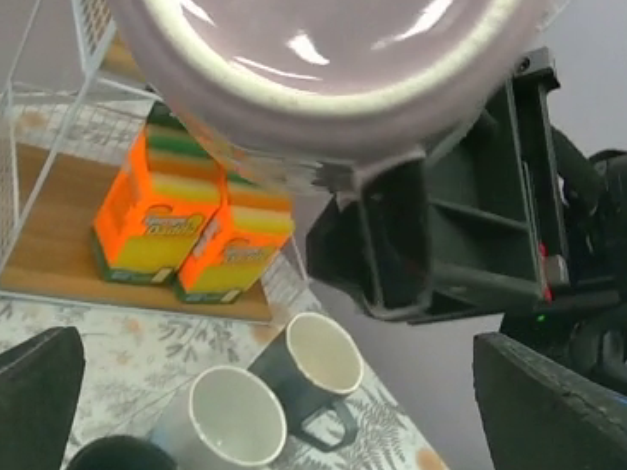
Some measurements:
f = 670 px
Depth to pixel <35, 465>, please.
A: 0.119 m B: 0.061 m C: 0.234 m
Answer: A
I need to know: is pixel <171, 359> nearer the camera than pixel <590, 448> is?
A: Yes B: No
Answer: B
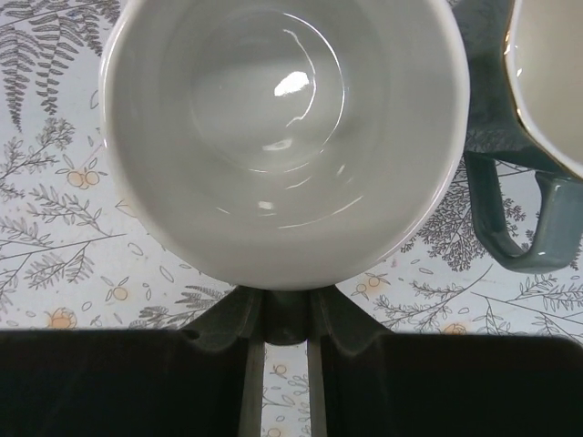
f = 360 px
Depth to pixel <137, 22>, please.
A: 0.129 m B: 0.091 m C: 0.063 m
Answer: B
I need to know: is pixel <309, 199> nearer the camera than pixel <479, 310> is?
A: No B: Yes
Answer: B
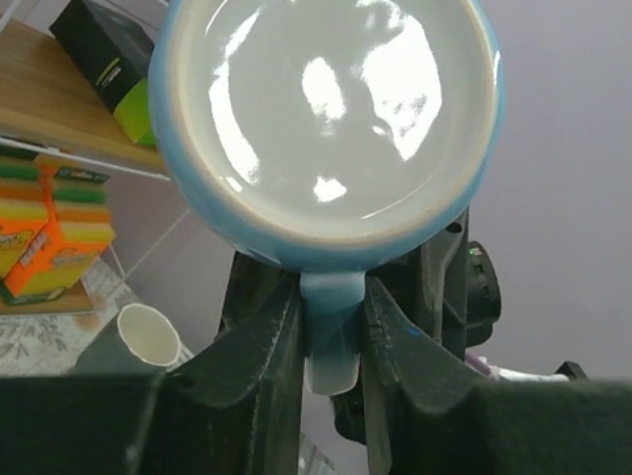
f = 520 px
Depth to pixel <384, 187>, please.
A: 0.109 m B: 0.482 m C: 0.229 m D: 1.011 m
Answer: A
I need to know: is pixel <238, 188> nearer the camera than pixel <544, 184> is?
A: No B: Yes
Answer: B
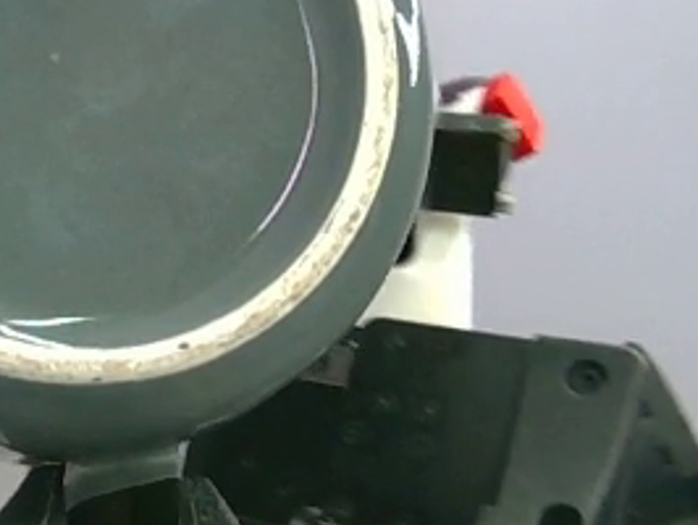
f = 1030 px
Depth to pixel <331, 334>, please.
A: 0.116 m B: 0.059 m C: 0.229 m D: 0.030 m
Answer: A
I need to know: is pixel <463, 156> nearer the camera than pixel <313, 266> is?
A: Yes B: No
Answer: B
